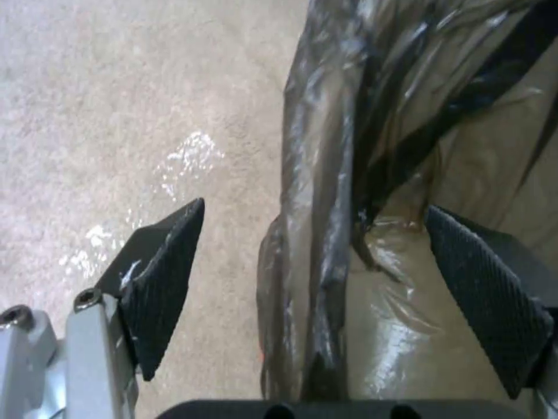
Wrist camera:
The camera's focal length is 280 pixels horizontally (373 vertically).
- distance the surface at (185, 113) and the surface at (218, 333)
(Unit: cm) Round it.
- 20 centimeters
- Depth comparison between the surface at (112, 209) and the surface at (185, 113): which is farther?
- the surface at (185, 113)
- Is distance camera to the surface at (216, 35) smaller than 80 centimeters? True or false?
- true
- depth check: the surface at (45, 49) vs the surface at (218, 333), which is farther
- the surface at (45, 49)
- Distance of the surface at (37, 224) from the lens? (Unit: cm) Round it.
- 27 centimeters
